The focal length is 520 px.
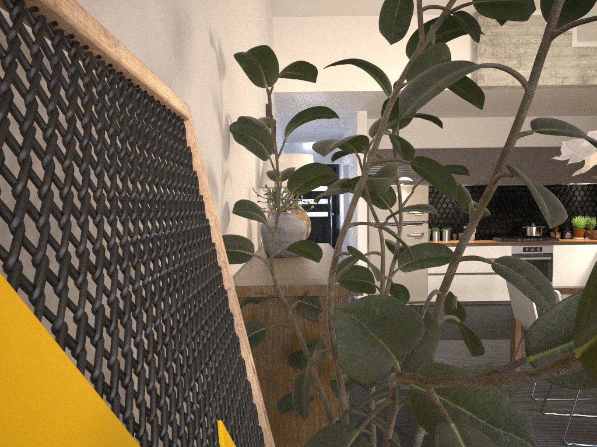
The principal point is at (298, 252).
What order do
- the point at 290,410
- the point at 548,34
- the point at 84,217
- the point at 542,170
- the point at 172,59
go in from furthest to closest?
1. the point at 542,170
2. the point at 290,410
3. the point at 172,59
4. the point at 548,34
5. the point at 84,217

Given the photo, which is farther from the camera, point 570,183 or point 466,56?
point 570,183

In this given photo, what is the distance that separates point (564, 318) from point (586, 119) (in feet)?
27.8

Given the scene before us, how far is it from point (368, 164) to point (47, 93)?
0.79 metres

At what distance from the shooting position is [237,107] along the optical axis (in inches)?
86.7

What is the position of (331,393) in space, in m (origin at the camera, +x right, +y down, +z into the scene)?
(0.11, 0.49, 1.78)

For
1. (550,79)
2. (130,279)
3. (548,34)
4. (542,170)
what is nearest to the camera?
(130,279)

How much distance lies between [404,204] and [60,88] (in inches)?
52.4

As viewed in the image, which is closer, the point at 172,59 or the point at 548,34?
the point at 548,34

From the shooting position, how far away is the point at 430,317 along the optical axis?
0.87m

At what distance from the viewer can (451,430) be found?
1.91 feet

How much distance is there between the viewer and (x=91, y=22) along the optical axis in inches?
17.8

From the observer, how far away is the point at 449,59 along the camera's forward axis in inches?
41.2

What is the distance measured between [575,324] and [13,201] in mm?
522

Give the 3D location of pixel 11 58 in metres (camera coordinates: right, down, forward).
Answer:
(-0.18, -0.12, 0.32)

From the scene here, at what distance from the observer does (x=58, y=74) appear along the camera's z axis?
1.24 feet

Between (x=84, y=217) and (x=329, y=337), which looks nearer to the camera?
(x=84, y=217)

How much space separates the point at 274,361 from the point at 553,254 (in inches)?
261

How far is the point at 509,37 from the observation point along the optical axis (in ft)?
18.4

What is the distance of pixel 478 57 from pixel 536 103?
1.55 metres

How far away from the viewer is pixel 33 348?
26cm

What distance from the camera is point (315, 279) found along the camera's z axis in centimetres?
182

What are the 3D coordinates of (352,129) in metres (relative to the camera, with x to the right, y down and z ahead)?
(0.81, -1.84, 7.76)
